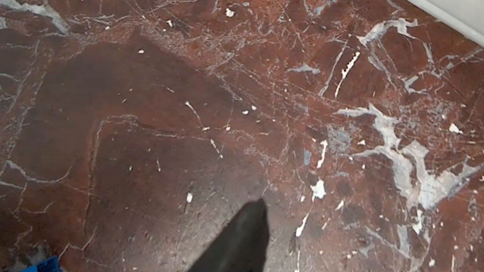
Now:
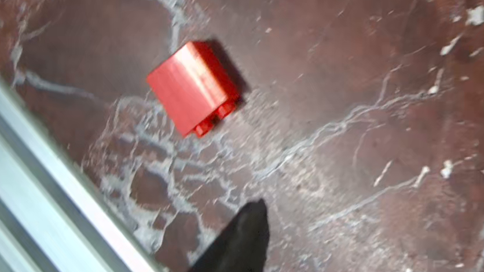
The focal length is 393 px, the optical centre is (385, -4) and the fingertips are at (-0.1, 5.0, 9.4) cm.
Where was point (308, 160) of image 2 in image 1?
out of view
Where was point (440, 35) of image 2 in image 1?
[291, 219]
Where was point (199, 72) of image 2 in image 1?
out of view
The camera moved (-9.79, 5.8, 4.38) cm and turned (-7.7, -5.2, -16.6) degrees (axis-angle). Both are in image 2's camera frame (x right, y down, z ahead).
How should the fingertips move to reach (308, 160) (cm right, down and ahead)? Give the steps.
In image 1: out of view, so can't triangulate
Depth ≈ 22.2 cm
Right of the camera ≈ -4.4 cm
Down from the camera ≈ 8.7 cm
From the fingertips = (right, down, depth) - fingertips = (-4.4, 8.7, 22.2) - (-0.1, 5.0, 9.4) = (-4.3, 3.7, 12.8) cm
Between the fingers? no
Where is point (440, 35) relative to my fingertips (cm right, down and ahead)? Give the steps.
In image 1: (291, 219)
Lens distortion: small
Without the rotation = (291, 219) rotated by (7.7, 5.2, 16.6) degrees = (284, 123)
Shift in x = 284 - 440 = -156 px
Pixels from centre = 284 - 385 = -101 px
Depth = (focal length * move right - pixels from centre * move ahead) / shift = (393 * (-9.79) - (-101) * 4.38) / (-156) = (-3847.47 - (-442.38)) / (-156) = -3405.09 / (-156) = 21.8 cm
Right of the camera = (x - centre x) * depth / focal length = (440 - 385) * 21.8 / 393 = 3.1 cm
Down from the camera = (y - centre y) * depth / focal length = (35 - (-4)) * 21.8 / 393 = 2.2 cm
From the fingertips = (right, down, depth) - fingertips = (3.1, 2.2, 21.8) - (-0.1, 5.0, 9.4) = (3.2, -2.8, 12.4) cm
Between the fingers? no
